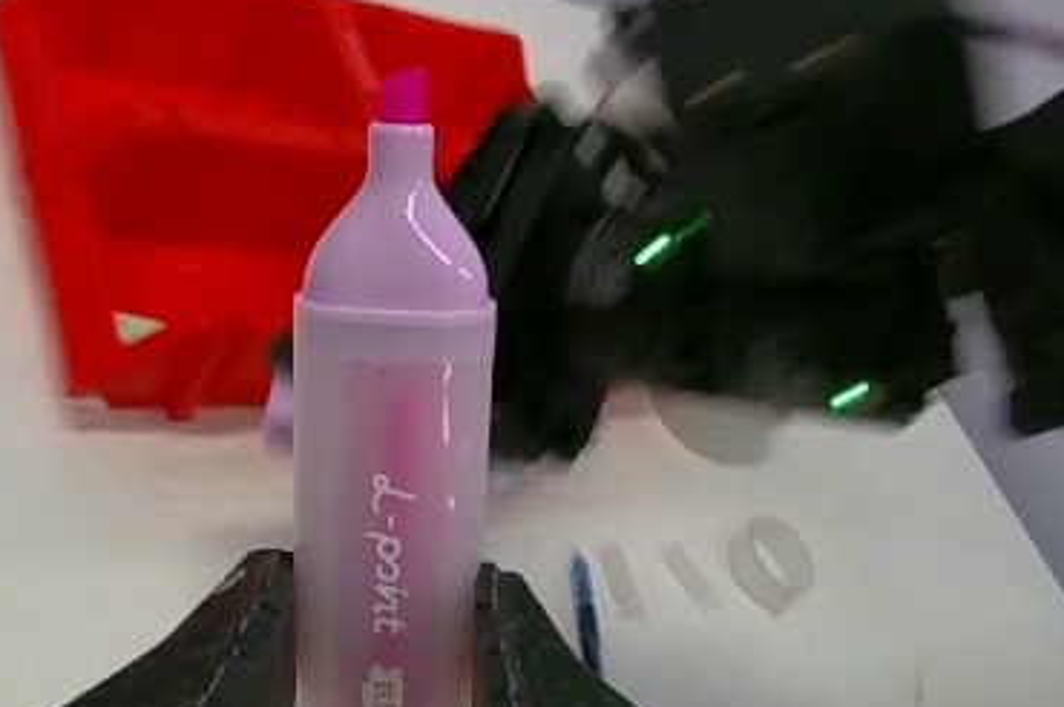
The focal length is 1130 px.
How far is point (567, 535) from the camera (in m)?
0.605
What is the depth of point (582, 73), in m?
0.900
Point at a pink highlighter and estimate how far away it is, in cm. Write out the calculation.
Pixel: (383, 403)
Endpoints: (295, 466), (484, 475)
Span in pixels = sqrt((484 - 295)^2 + (475 - 466)^2) = 189 px
Actual span: about 2.3 cm
Distance = focal length * actual span / span in pixels = 1130 * 2.3 / 189 = 13.8 cm
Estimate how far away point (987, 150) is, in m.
0.249
